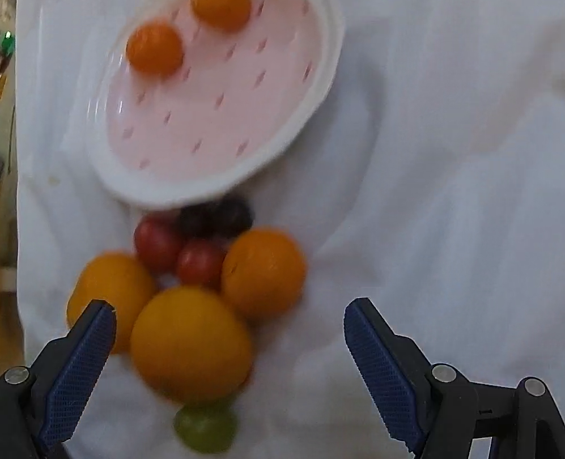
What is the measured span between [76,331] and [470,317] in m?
0.146

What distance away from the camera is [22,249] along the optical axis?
9.87 inches

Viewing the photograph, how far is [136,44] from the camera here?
205 millimetres

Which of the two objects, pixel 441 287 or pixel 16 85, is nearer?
pixel 441 287

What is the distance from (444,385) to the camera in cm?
7.5

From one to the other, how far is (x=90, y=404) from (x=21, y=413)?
0.612 ft

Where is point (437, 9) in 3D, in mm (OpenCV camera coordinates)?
(90, -116, 150)

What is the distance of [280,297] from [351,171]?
6.9 centimetres

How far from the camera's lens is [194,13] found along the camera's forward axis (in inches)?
7.97

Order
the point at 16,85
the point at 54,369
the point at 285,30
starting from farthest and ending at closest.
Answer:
the point at 16,85, the point at 285,30, the point at 54,369

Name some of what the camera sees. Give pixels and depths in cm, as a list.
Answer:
- green grape (205,425): 15.3 cm
- pink strawberry-pattern plate (210,130): 21.1 cm

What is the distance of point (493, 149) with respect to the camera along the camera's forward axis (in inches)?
5.45

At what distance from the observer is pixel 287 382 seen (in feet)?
0.513

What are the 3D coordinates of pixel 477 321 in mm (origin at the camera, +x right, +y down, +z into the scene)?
(83, 38, 127)

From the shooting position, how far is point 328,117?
17.8 centimetres

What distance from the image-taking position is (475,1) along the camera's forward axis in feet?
0.459

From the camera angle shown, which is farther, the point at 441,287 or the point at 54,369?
the point at 441,287

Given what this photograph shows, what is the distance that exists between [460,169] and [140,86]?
0.229 m
